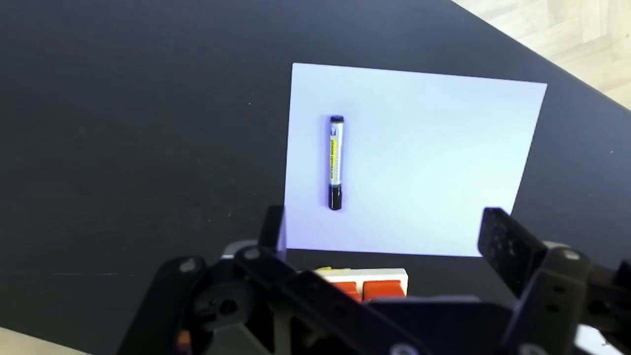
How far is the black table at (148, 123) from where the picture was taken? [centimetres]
Roughly 45.6cm.
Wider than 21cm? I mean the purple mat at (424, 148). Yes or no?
Yes.
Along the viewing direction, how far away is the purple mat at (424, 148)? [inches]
The camera is 19.1in from the purple mat at (424, 148).
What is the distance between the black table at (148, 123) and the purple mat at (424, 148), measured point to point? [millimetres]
Just about 359mm.
